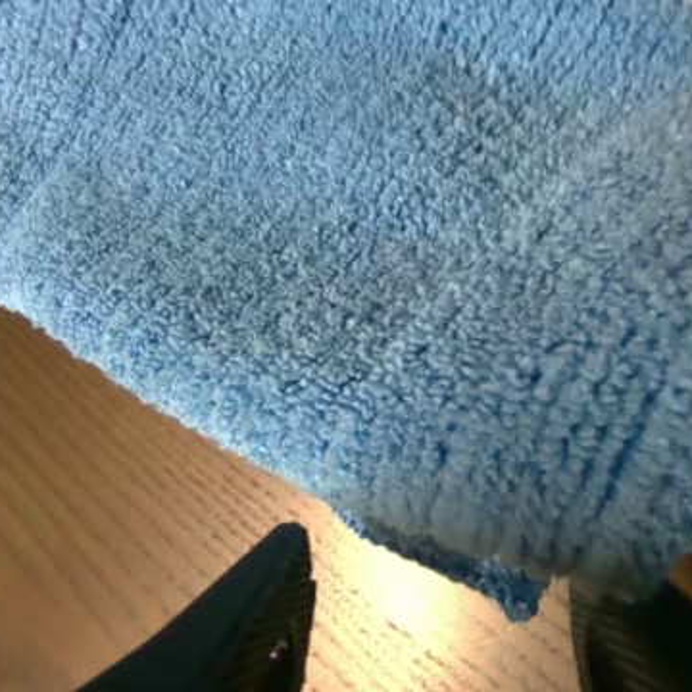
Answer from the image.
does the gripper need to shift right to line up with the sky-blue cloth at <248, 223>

No

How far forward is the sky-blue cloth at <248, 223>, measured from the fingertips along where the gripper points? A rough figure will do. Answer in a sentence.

The axial distance from the jaws to the sky-blue cloth at <248, 223> is 0.03 m.

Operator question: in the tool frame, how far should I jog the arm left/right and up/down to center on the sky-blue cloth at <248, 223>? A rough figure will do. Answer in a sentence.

The alignment correction needed for the sky-blue cloth at <248, 223> in the gripper's frame is 0.03 m to the left and 0.05 m up.

